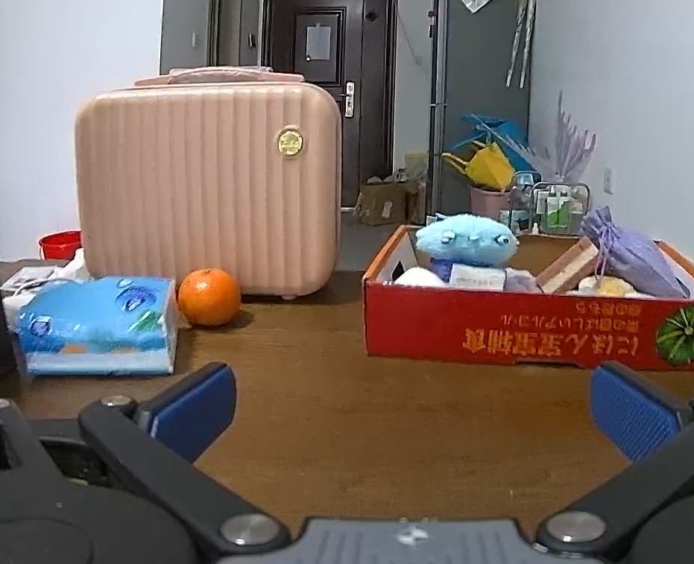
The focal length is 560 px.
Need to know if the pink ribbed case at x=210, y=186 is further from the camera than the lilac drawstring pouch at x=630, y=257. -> Yes.
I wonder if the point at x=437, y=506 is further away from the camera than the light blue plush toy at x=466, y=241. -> No.
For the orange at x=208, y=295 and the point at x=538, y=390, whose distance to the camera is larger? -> The orange at x=208, y=295.
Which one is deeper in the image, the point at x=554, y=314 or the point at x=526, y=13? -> The point at x=526, y=13.
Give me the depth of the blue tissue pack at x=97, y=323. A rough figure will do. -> 427 mm.
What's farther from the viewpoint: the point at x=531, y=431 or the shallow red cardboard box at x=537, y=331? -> The shallow red cardboard box at x=537, y=331.
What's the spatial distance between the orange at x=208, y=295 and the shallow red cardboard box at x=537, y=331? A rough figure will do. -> 306 mm.
